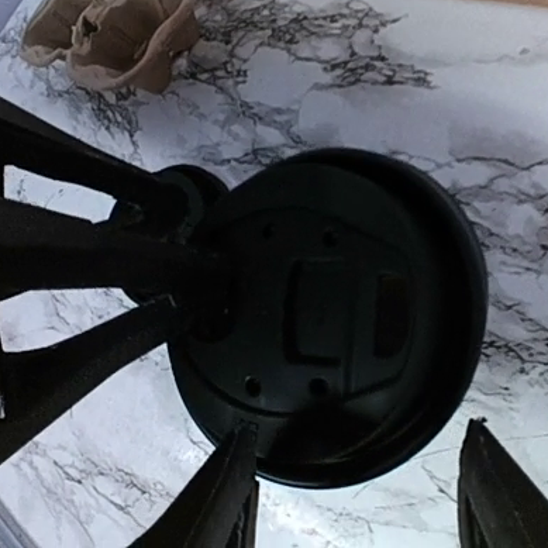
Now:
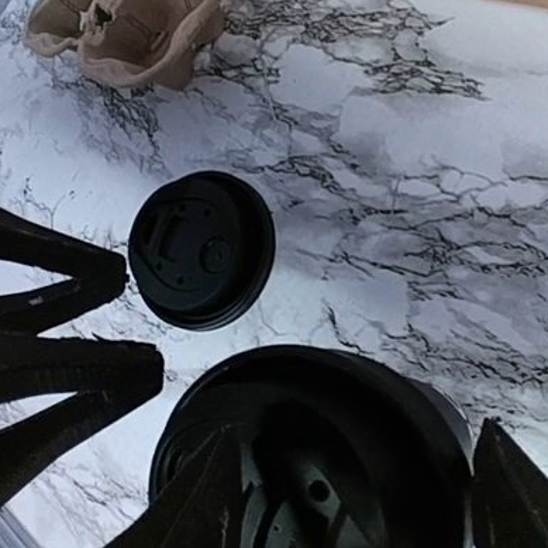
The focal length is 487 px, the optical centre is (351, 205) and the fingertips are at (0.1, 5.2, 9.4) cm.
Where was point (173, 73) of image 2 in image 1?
[152, 78]
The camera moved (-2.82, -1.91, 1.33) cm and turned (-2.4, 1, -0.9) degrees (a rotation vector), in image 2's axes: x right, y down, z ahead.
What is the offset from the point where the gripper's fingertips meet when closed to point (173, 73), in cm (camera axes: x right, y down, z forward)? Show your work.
Same point in image 1: (152, 78)
Lens distortion: too large to triangulate
Depth by eye ~ 28.7 cm
Right of the camera ~ -11.3 cm
Down from the camera ~ -8.3 cm
From the fingertips = (right, down, depth) - fingertips = (-11.3, -8.3, 28.7) - (0.1, 5.2, 9.4) = (-11.4, -13.5, 19.3) cm
If I closed now, would that point be between the fingertips? no
